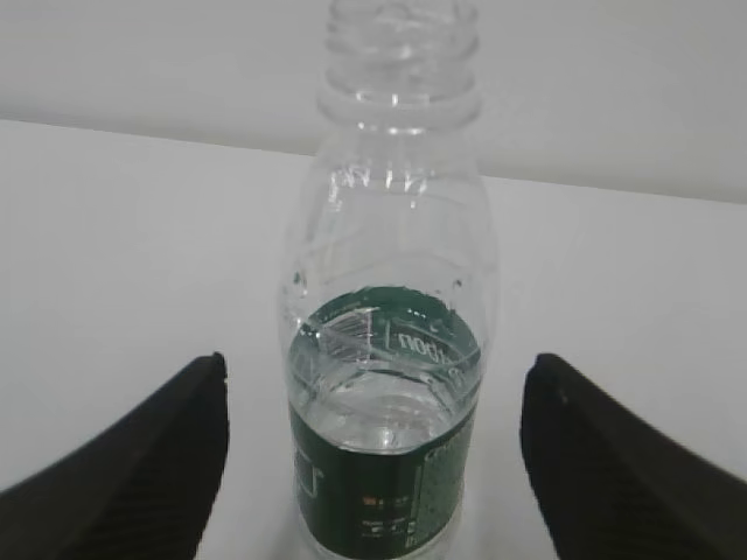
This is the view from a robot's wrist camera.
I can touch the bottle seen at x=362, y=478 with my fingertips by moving 0.002 m left, 0.041 m down and 0.013 m forward.
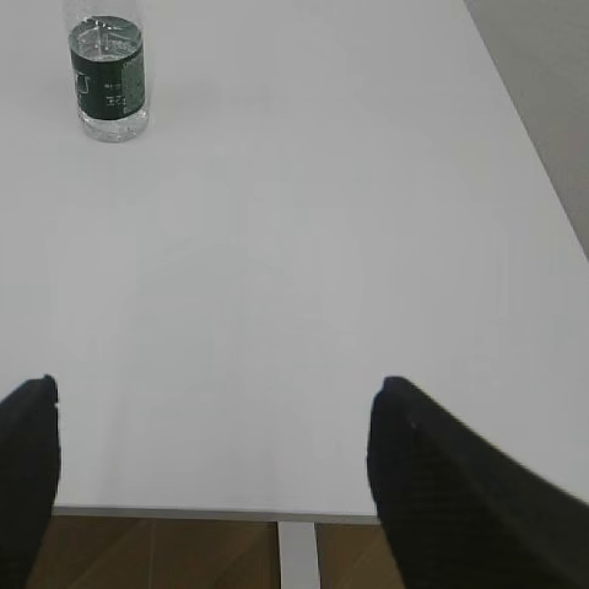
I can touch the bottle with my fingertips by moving 0.071 m left, 0.053 m up and 0.383 m forward.
